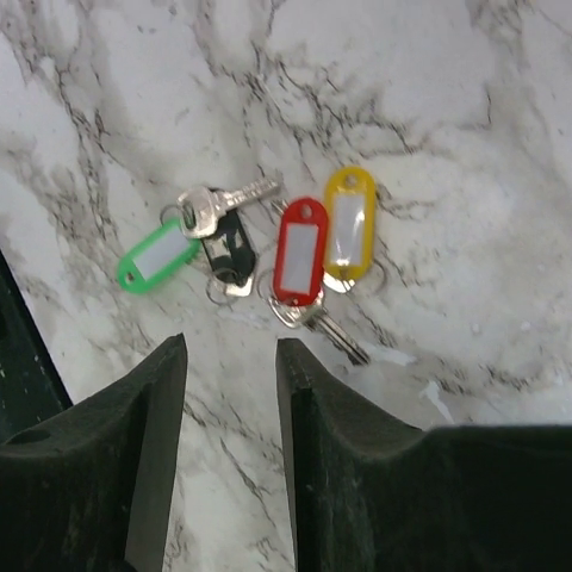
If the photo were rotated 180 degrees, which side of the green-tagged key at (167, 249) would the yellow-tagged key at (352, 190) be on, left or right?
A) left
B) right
A
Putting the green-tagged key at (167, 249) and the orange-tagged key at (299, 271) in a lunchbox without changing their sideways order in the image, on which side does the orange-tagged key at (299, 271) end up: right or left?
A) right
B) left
A
